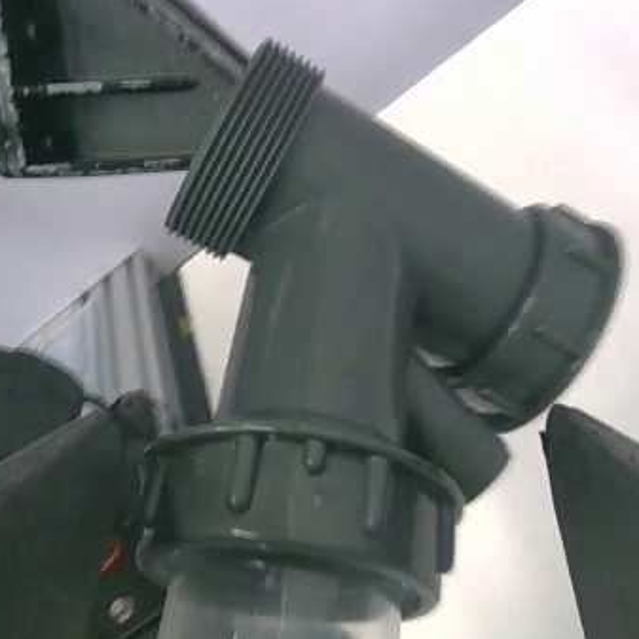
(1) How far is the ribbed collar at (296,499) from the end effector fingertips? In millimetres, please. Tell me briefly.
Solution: Around 25 mm, I'd say.
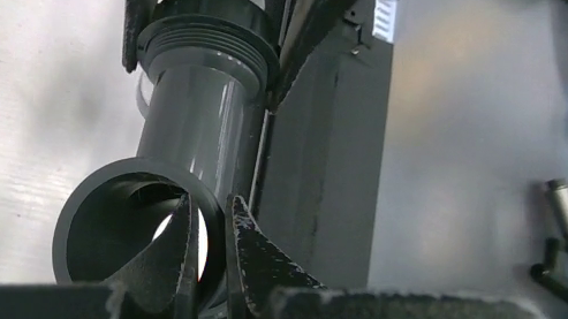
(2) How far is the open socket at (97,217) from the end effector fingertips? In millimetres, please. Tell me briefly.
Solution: Around 47 mm, I'd say.
